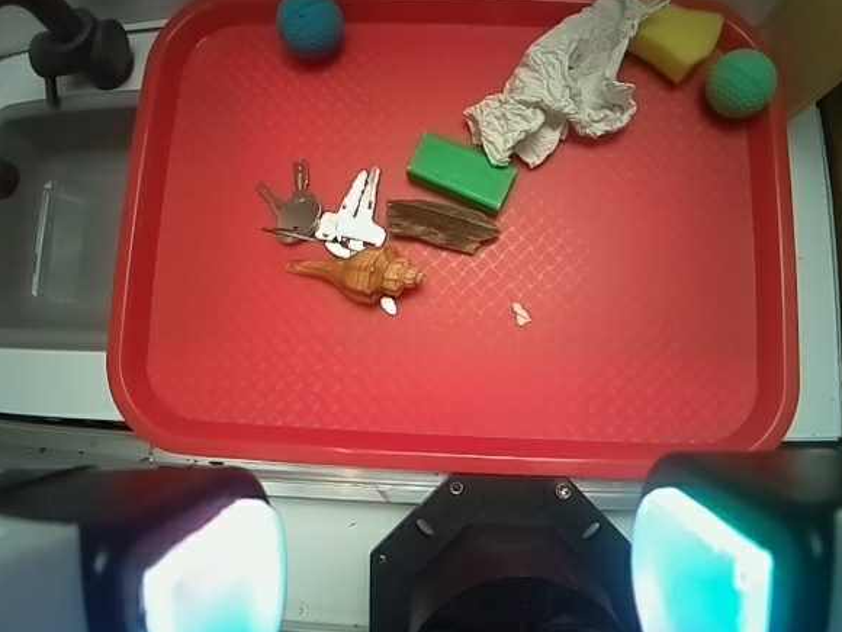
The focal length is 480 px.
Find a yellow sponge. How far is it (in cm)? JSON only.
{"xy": [675, 37], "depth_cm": 28.5}
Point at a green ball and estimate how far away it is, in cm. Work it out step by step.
Position in the image: (744, 79)
Opposite edges: (741, 50), (741, 116)
Size in pixels = 116 - 50 = 66 px
Physical size ~ 4.0 cm
Distance from the camera = focal length * physical size / size in pixels = 480 * 4.0 / 66 = 29.1 cm
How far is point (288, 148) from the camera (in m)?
0.306
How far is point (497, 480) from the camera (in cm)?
26.4
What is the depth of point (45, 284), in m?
0.311
